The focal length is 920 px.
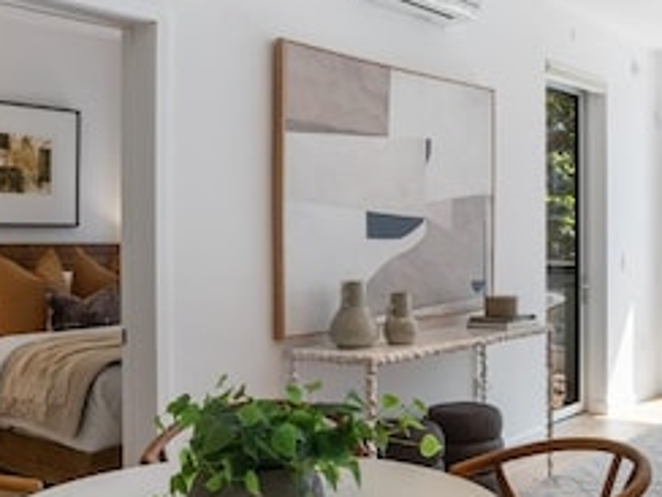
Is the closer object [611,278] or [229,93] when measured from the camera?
[229,93]

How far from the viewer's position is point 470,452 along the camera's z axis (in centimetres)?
387

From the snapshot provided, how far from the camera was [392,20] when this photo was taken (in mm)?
4147

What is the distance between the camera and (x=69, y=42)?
21.5 feet

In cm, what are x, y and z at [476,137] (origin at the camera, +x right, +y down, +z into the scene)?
(75, -57, 464)

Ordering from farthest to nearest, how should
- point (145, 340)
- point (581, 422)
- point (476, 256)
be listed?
point (581, 422) → point (476, 256) → point (145, 340)

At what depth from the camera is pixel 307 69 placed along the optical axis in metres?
3.68

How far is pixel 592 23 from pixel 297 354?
3396mm

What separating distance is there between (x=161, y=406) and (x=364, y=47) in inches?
69.8

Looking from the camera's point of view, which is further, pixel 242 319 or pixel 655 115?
pixel 655 115

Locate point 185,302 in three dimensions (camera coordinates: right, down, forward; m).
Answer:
(-0.49, 0.19, 3.28)

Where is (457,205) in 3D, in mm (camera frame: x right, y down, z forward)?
(637, -217, 4520)

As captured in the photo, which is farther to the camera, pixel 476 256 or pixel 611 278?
pixel 611 278

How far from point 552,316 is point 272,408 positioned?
4.50m

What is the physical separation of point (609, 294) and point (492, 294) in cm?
158

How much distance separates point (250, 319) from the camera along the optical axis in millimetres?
3512

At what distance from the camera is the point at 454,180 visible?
4500mm

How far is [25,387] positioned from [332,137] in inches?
77.7

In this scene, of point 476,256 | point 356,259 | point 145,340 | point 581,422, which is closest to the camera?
point 145,340

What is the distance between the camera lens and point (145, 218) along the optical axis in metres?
3.19

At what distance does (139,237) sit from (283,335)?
28.2 inches

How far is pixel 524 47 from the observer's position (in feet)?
16.7

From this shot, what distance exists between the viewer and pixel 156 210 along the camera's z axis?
3171 mm
